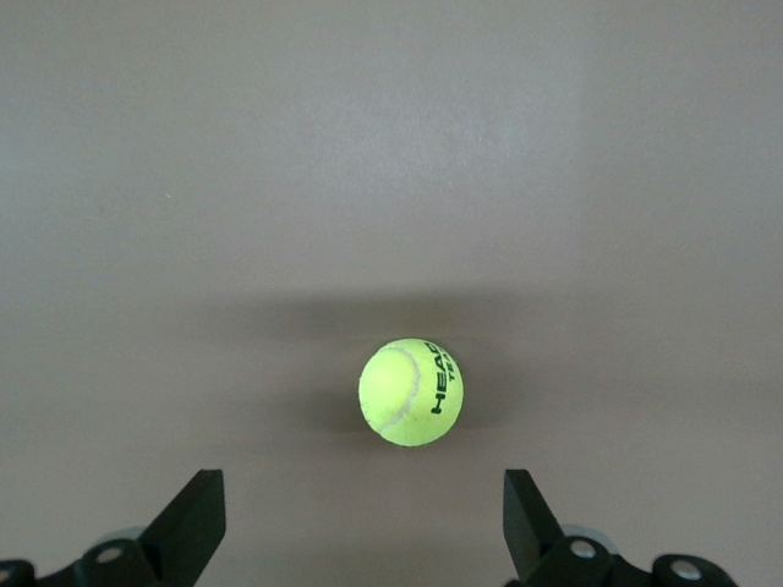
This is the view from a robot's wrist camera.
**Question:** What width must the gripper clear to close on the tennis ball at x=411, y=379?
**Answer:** Roughly 6.4 cm.

